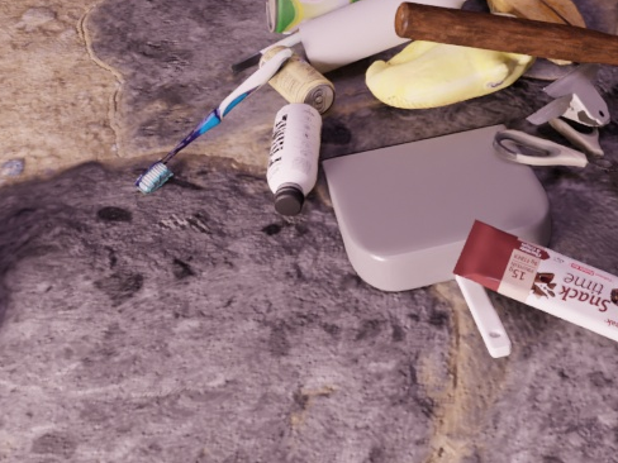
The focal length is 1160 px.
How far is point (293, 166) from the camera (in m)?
0.955
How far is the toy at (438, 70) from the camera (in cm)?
106.4
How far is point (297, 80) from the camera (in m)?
1.054
